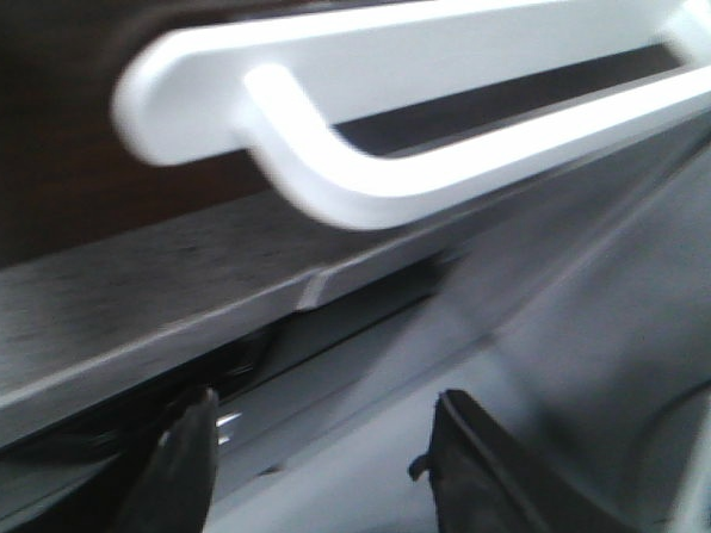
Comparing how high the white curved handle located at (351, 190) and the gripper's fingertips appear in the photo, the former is higher.
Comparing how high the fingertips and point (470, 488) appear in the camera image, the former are higher.
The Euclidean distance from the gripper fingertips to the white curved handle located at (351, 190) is 5 centimeters.
